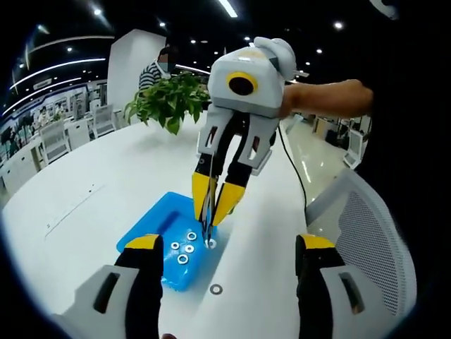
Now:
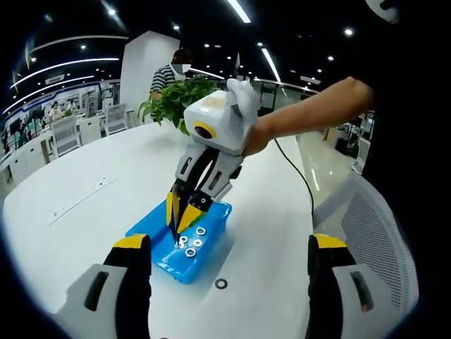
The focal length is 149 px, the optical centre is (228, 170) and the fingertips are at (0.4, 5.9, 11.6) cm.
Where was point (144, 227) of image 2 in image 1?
[137, 234]
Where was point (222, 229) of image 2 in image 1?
[213, 233]
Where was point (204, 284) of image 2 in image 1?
[198, 290]
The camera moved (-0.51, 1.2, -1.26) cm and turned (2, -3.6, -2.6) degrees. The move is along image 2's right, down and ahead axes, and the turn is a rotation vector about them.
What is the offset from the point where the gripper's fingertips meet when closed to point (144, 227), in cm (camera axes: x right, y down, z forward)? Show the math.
Match in image 1: (137, 234)
Lens distortion: too large to triangulate
Estimated depth ≈ 21.2 cm
Right of the camera ≈ -14.5 cm
Down from the camera ≈ 9.8 cm
Offset = (right, down, depth) - fingertips = (-14.5, 9.8, 21.2) - (0.4, 5.9, 11.6) = (-14.9, 3.9, 9.6) cm
Is that point where the fingertips would close? no
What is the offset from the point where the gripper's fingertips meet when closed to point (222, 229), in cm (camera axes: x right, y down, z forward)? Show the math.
Match in image 1: (213, 233)
Lens distortion: small
Corrected for the turn = (213, 233) rotated by (-2, 3.6, 2.6) degrees = (219, 238)
Parallax in y = 238 - 229 = 9 px, too small to triangulate
Estimated depth ≈ 26.6 cm
Right of the camera ≈ -1.2 cm
Down from the camera ≈ 11.1 cm
Offset = (right, down, depth) - fingertips = (-1.2, 11.1, 26.6) - (0.4, 5.9, 11.6) = (-1.6, 5.2, 15.0) cm
Is that point where the fingertips would close? no
